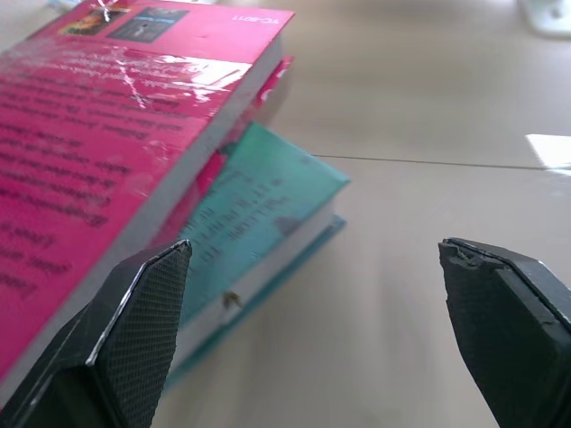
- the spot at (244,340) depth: 145mm
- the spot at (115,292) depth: 66mm
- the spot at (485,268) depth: 76mm
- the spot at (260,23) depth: 208mm
